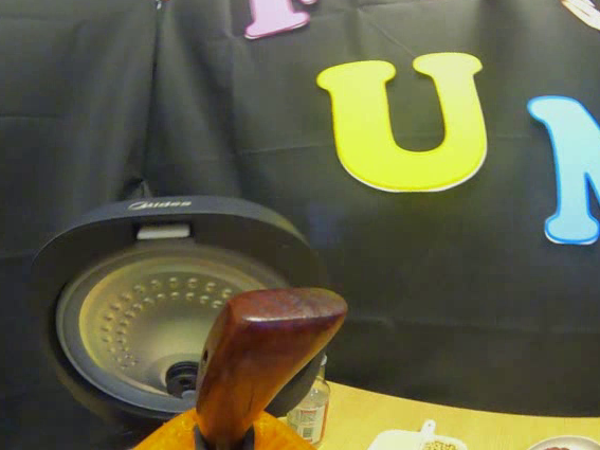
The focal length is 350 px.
Prompt: Please tell me whether the spot at pixel (148, 163) or the spot at pixel (430, 87) is farther from the camera.
Response: Looks like the spot at pixel (148, 163).

Prompt: Order the spot at pixel (332, 82) and the small bottle seen at (310, 411) by distance to the camera: which is closest?
Response: The small bottle seen at (310, 411) sits closer.

Prompt: Ranking the spot at pixel (35, 217) and the spot at pixel (80, 167) by distance from the camera, which comes out farther?
Response: The farther one is the spot at pixel (80, 167).

